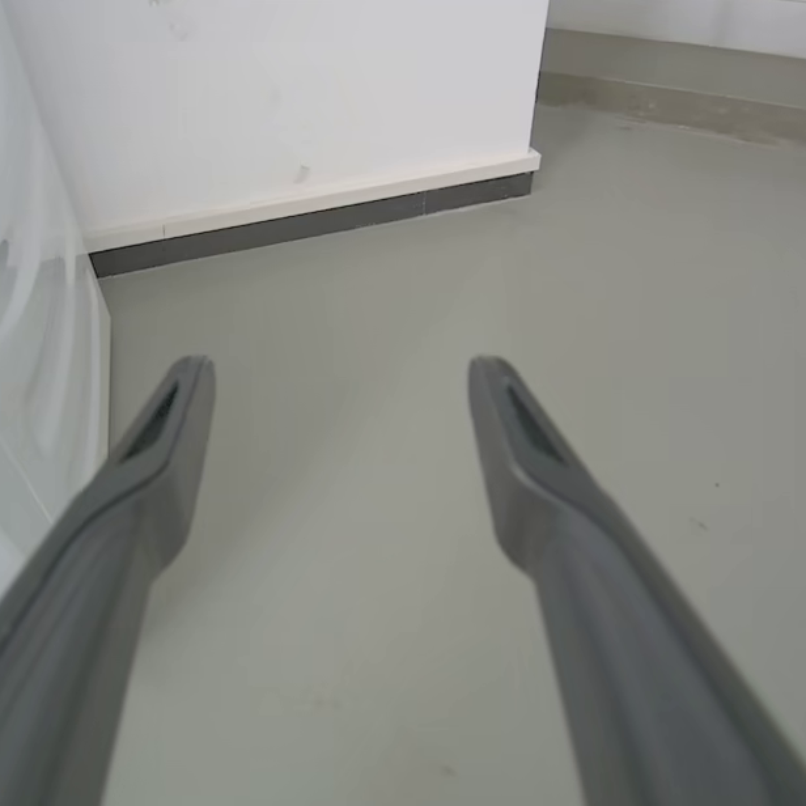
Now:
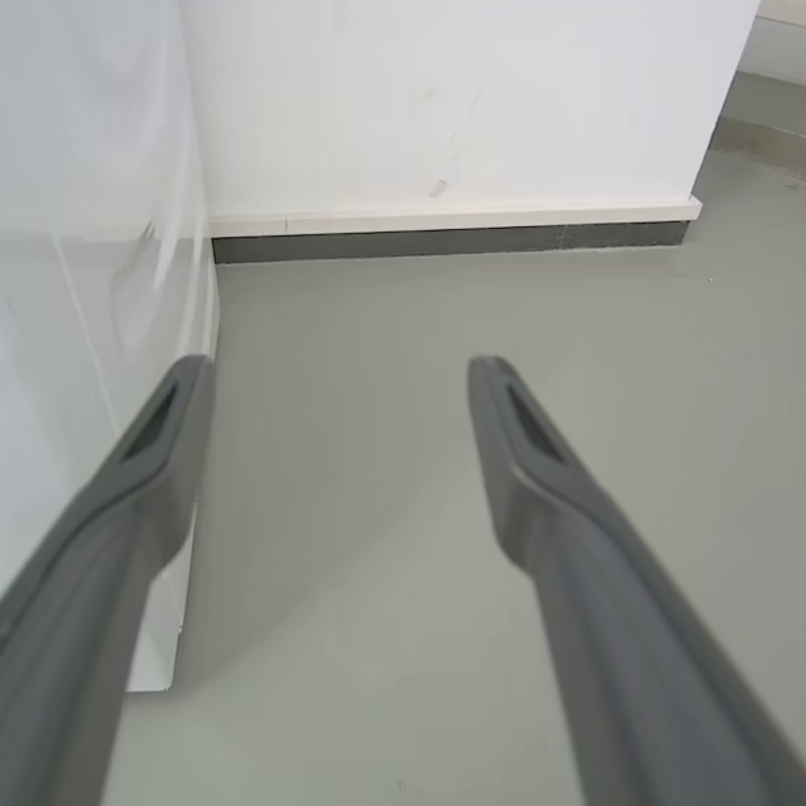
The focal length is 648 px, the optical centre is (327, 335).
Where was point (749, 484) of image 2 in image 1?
[602, 393]
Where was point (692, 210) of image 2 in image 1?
[533, 161]
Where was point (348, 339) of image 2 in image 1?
[236, 327]
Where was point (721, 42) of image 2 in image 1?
[527, 8]
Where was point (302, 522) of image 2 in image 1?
[210, 499]
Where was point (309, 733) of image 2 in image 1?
[236, 680]
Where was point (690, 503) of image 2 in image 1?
[553, 418]
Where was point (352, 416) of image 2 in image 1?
[247, 396]
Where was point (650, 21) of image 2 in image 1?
out of view
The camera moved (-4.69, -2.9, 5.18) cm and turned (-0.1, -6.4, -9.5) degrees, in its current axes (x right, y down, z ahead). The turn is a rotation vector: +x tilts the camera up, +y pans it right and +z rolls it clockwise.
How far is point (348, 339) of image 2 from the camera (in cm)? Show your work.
Match in image 1: (236, 327)
Lens distortion: small
Corrected for the turn = (236, 327) rotated by (0.1, 6.4, 9.5) degrees = (311, 317)
Parallax in x = 311 - 348 = -37 px
Pixels from centre = 311 - 327 = -16 px
Depth = (focal length × move right - pixels from centre × move ahead) / parallax = (648 × (-4.69) - (-16) × 5.18) / (-37) = (-3039.12 - (-82.88)) / (-37) = -2956.24 / (-37) = 79.9 cm
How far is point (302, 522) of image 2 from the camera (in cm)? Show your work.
Match in image 1: (210, 499)
Lens distortion: small
Corrected for the turn = (210, 499) rotated by (0.1, 6.4, 9.5) degrees = (258, 480)
Parallax in x = 258 - 302 = -44 px
Pixels from centre = 258 - 327 = -69 px
Depth = (focal length × move right - pixels from centre × move ahead) / parallax = (648 × (-4.69) - (-69) × 5.18) / (-44) = (-3039.12 - (-357.42)) / (-44) = -2681.7 / (-44) = 60.9 cm
